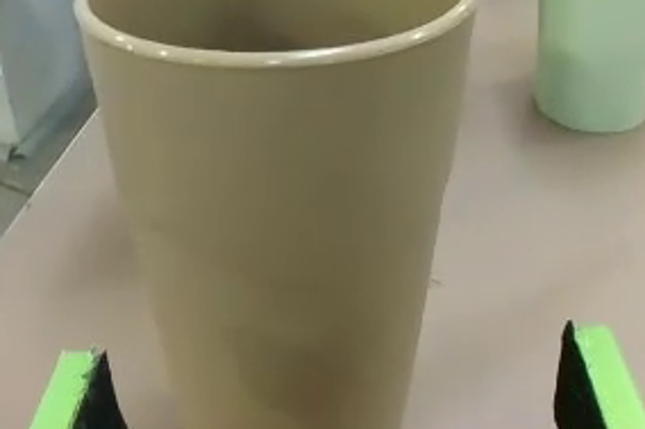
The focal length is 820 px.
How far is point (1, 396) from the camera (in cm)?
28.0
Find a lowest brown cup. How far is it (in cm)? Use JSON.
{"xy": [280, 64], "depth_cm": 13.7}
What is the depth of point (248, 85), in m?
0.139
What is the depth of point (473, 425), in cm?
25.9
